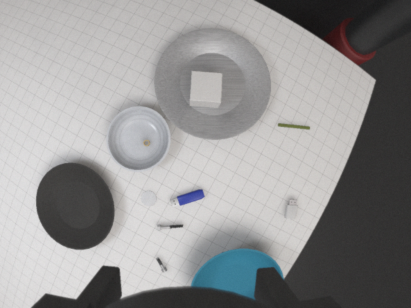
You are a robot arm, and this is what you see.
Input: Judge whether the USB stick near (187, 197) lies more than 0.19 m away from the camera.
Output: yes
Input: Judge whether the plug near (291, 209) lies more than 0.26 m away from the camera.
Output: yes
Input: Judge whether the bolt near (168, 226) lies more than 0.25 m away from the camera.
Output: yes
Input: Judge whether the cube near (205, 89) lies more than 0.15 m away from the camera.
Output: yes
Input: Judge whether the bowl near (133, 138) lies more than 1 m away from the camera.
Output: no
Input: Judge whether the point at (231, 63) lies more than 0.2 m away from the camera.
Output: yes
